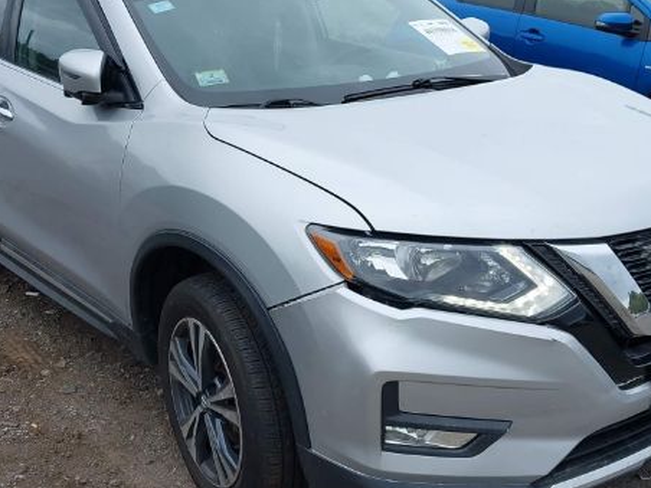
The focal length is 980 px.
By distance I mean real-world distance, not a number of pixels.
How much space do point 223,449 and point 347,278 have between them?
2.94 ft

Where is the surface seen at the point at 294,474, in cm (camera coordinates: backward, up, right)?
(-297, -70, -9)

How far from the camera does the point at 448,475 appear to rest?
8.68ft

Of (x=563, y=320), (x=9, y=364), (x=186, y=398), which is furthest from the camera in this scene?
(x=9, y=364)

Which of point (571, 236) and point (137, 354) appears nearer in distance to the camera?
point (571, 236)

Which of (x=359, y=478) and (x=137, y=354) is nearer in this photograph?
(x=359, y=478)

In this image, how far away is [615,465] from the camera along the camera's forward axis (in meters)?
2.75

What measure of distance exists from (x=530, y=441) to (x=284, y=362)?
2.31 ft

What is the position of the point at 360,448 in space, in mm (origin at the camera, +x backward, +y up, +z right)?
(-2661, -552, 95)

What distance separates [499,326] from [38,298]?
3263 mm

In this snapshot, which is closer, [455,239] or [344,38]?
[455,239]

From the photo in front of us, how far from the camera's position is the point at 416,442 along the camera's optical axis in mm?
2649

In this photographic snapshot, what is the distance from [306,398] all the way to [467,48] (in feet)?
6.47

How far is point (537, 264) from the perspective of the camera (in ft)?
8.59

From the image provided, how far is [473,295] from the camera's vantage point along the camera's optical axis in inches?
102

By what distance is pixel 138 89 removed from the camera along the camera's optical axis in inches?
134

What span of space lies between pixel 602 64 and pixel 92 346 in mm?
4703

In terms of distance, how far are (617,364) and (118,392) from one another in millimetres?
2263

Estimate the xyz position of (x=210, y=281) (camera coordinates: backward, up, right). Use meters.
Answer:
(-3.08, -0.12, -0.36)

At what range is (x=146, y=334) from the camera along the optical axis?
3498mm

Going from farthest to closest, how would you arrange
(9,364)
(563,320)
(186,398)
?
(9,364)
(186,398)
(563,320)

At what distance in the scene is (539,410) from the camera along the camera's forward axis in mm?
2603

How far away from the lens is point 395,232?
2.62m
